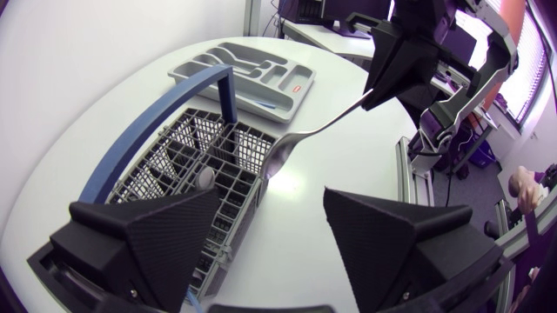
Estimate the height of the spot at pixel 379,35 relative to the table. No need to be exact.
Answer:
273 mm
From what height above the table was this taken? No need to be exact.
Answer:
302 mm
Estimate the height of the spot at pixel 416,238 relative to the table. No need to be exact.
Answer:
263 mm
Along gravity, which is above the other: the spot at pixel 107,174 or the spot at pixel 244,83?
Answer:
The spot at pixel 107,174
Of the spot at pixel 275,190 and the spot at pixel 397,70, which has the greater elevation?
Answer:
The spot at pixel 397,70
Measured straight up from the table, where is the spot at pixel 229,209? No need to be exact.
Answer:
113 mm
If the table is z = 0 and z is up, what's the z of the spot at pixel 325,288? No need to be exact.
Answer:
0 mm
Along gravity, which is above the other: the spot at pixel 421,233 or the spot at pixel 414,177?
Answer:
The spot at pixel 421,233
